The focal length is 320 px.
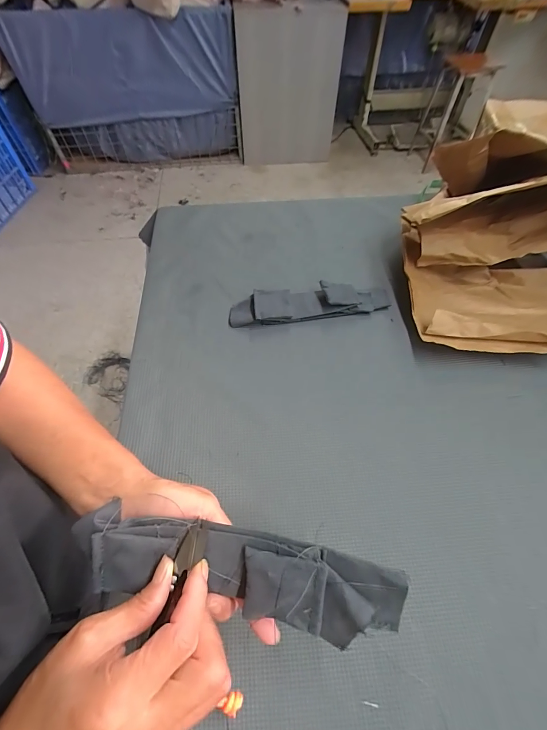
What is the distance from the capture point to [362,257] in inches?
20.35

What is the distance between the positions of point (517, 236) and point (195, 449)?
1.684 feet

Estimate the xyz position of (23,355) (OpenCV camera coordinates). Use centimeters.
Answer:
(-21.4, -0.8, 27.7)

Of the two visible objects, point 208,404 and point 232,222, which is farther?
point 232,222

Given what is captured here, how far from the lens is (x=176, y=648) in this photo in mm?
159

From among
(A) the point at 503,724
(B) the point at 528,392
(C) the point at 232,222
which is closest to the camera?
(A) the point at 503,724

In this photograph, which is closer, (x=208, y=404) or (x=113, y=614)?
(x=113, y=614)

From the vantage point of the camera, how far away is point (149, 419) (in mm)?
366

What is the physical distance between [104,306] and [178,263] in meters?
1.419

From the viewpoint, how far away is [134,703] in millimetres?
147

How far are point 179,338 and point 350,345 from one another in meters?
0.229

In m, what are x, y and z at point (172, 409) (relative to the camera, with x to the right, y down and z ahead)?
(-0.118, 0.052, 0.377)

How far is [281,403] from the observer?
15.19 inches

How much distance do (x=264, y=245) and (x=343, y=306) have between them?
201mm

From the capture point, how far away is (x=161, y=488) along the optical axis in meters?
0.220

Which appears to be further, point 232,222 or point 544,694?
point 232,222

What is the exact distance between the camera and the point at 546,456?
1.161 ft

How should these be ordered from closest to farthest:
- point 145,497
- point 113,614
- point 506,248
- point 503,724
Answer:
point 113,614 → point 145,497 → point 503,724 → point 506,248

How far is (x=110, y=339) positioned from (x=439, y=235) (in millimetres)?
1470

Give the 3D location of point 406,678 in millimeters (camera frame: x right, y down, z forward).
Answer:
(104, 245, 253)

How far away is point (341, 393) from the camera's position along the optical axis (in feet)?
1.292

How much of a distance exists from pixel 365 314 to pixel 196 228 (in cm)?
34.6

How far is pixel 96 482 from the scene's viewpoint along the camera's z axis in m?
0.229
